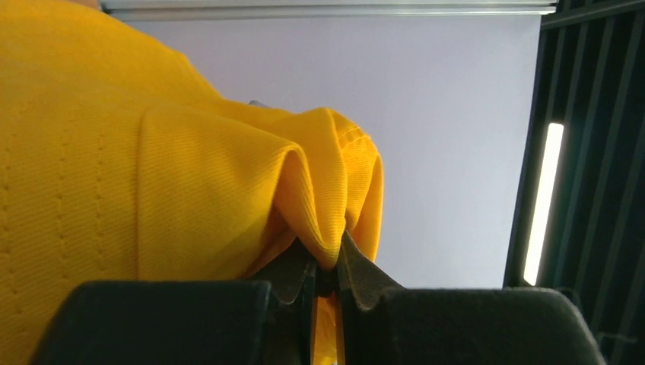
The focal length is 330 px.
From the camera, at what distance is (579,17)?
1.653m

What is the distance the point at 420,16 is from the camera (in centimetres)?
72.3

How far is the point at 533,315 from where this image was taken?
3.3 centimetres

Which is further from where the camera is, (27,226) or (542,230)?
(542,230)

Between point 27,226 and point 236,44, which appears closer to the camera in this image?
point 27,226

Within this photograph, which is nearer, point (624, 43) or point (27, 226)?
point (27, 226)

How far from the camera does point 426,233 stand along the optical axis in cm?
88.3

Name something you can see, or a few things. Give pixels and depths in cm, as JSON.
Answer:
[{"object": "yellow fabric", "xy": [114, 174], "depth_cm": 8.7}]

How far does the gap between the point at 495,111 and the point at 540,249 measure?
5.469 feet

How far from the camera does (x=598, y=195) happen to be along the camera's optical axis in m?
1.668

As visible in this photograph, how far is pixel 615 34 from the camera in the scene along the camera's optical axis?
1.552 m

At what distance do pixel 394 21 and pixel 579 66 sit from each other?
5.104ft

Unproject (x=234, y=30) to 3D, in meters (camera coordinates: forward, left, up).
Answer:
(0.687, 0.198, 0.328)

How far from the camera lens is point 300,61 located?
72.5 cm

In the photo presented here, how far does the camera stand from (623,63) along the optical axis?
1.550m

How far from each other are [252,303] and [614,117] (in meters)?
2.107

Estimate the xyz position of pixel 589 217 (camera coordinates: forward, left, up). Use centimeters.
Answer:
(173.5, -139.9, -17.2)

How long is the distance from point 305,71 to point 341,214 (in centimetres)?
68.8
